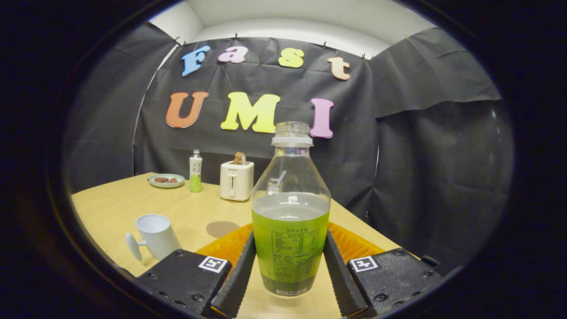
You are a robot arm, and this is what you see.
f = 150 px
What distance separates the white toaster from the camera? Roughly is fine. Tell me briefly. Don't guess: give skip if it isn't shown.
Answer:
Looks like 601 mm.
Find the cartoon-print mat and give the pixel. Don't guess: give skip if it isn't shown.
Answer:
skip
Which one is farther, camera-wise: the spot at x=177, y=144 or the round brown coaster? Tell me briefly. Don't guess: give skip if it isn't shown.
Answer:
The farther one is the spot at x=177, y=144.
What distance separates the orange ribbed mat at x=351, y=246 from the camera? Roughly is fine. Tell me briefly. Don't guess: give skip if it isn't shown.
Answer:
85 mm.
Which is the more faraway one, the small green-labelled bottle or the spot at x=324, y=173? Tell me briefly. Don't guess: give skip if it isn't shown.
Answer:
That would be the spot at x=324, y=173.
